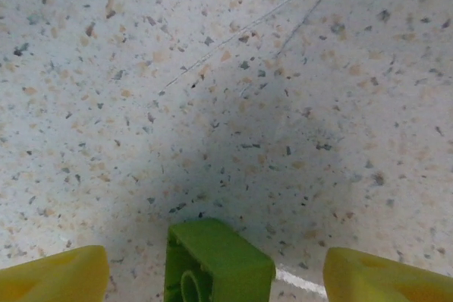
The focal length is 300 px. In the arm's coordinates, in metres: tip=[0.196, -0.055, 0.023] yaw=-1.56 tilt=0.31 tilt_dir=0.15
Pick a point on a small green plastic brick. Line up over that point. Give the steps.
Small green plastic brick: at (220, 277)
Where the gripper would land: (214, 262)
Offset right in the image ≈ 0.002 m
Offset up in the image ≈ 0.006 m (measured parallel to the ground, though from here the point appears below the landing spot)
Image right, in the arm's axes = (cos(yaw), sin(yaw)) = (cos(-1.56), sin(-1.56)) = (0.011, -1.000)
Image up, in the arm's axes = (-sin(yaw), cos(yaw)) = (1.000, 0.011)
Move = offset right × image right + offset up × image up = 0.002 × (0.011, -1.000) + 0.006 × (1.000, 0.011) = (0.006, -0.002) m
Goal = tip + move = (0.196, -0.055) + (0.006, -0.002) = (0.202, -0.057) m
Length of the move = √(0.006² + (-0.002)²) = 0.006 m
Already lined up (within 0.02 m)? 0.006 < 0.02, so yes
